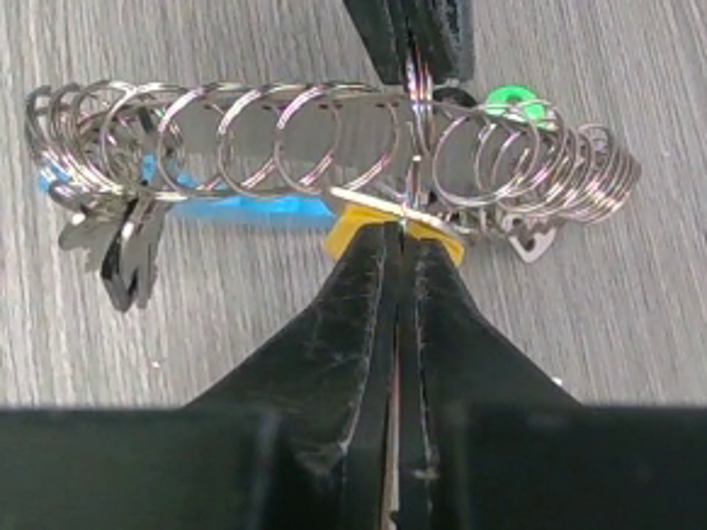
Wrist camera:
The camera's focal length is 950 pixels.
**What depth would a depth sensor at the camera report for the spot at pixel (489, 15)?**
About 13.5 inches.

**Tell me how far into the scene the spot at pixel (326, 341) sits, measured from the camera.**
About 3.9 inches.

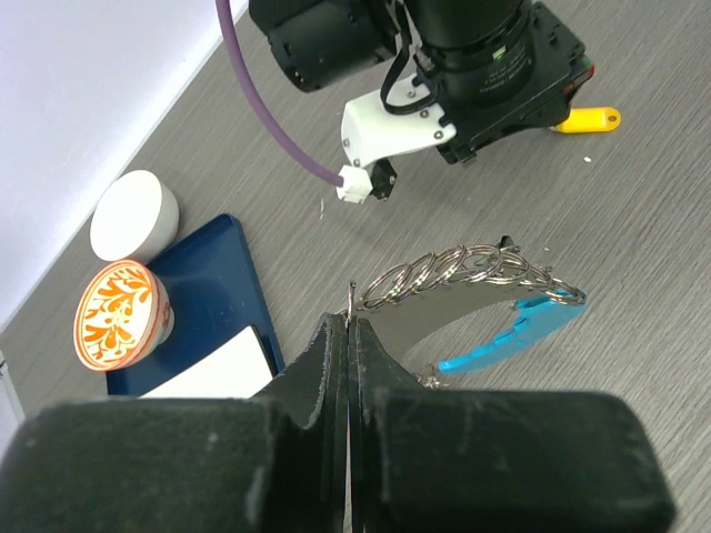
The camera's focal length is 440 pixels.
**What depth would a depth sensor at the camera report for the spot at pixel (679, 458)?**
About 10.4 inches.

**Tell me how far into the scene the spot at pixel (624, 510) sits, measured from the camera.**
About 1.2 inches.

